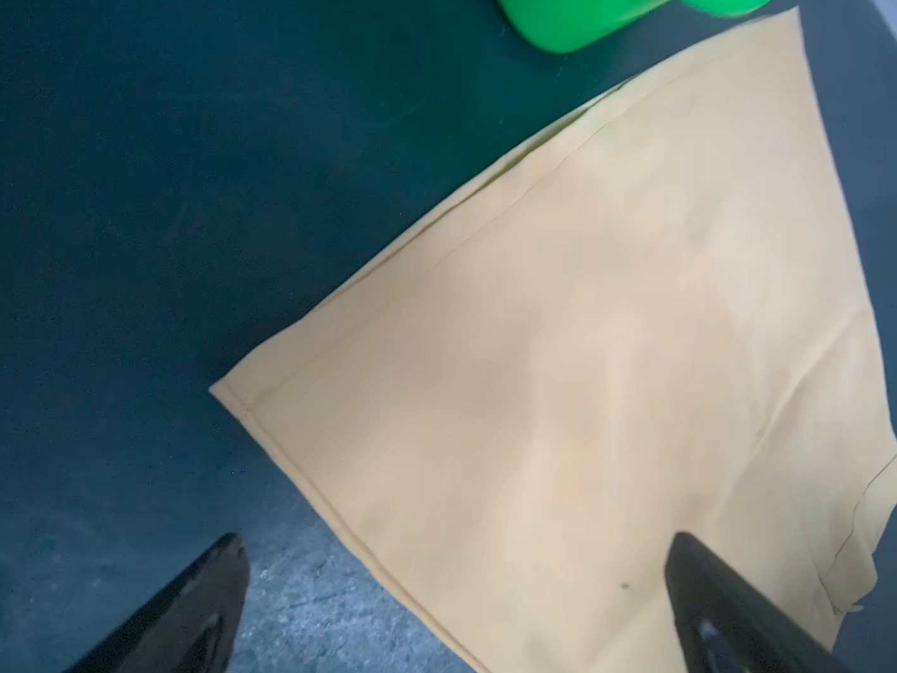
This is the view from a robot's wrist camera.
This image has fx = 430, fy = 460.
1. For someone facing the lens head-on, which arm, right or left, would have to reach across their body to touch the cloth at (594,371)?
A) right
B) left
A
2. Suppose a toy car drives from the cloth at (594,371) straight to the photo's right side. Does it have to cross the middle of the photo?
A) yes
B) no
B
